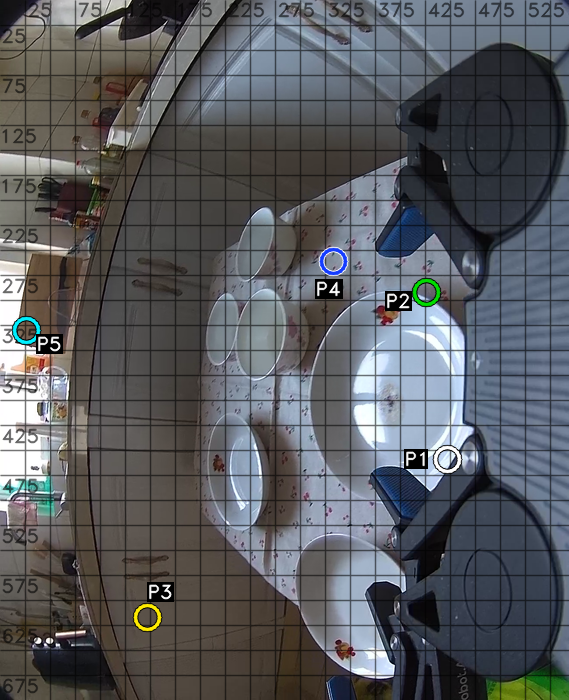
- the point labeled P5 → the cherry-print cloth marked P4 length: 1180 millimeters
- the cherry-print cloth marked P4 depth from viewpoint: 378 millimeters
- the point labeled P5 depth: 895 millimeters
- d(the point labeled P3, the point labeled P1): 1077 millimeters
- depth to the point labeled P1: 221 millimeters
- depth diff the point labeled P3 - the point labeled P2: 438 millimeters
